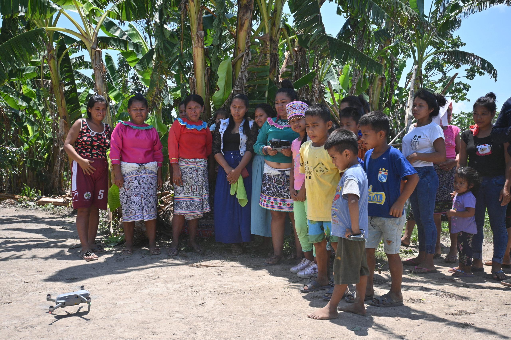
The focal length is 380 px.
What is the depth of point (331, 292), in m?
2.996
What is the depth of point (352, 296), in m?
2.941
